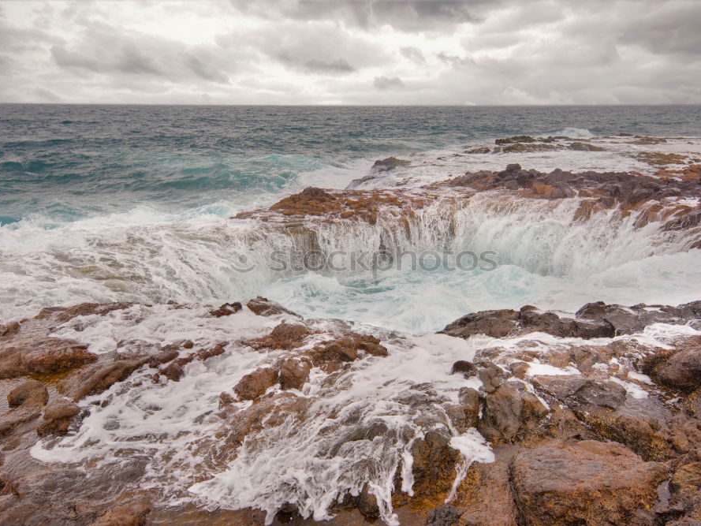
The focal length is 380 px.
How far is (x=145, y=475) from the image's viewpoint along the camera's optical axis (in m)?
4.53

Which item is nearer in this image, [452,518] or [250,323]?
[452,518]

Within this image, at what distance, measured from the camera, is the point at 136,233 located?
42.1 ft

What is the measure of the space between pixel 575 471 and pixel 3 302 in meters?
11.2

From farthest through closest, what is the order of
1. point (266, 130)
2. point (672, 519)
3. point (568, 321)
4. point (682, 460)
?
point (266, 130)
point (568, 321)
point (682, 460)
point (672, 519)

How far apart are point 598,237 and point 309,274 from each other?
9.80m

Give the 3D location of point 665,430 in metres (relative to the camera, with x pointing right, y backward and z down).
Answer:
(3.69, -4.32, 1.96)

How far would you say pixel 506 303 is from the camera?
10.3 m

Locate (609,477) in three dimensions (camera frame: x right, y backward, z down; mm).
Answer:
(2470, -3543, 2045)

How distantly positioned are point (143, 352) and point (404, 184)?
626 inches

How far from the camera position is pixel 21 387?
5820 mm

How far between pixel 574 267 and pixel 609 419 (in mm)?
8625

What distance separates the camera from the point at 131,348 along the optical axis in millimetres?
7087

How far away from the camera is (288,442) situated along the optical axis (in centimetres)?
487

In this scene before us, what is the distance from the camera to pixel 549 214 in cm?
1378

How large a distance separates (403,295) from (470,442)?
6.81 metres

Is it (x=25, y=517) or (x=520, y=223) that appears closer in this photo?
(x=25, y=517)

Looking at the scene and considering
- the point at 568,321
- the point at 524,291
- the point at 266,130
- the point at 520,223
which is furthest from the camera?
the point at 266,130

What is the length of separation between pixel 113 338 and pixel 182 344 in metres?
1.42

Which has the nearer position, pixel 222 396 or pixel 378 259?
pixel 222 396

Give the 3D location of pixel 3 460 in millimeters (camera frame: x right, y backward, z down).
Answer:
(-4143, -4696, 2357)

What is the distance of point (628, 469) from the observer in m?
3.67

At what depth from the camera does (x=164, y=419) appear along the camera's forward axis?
5.50m
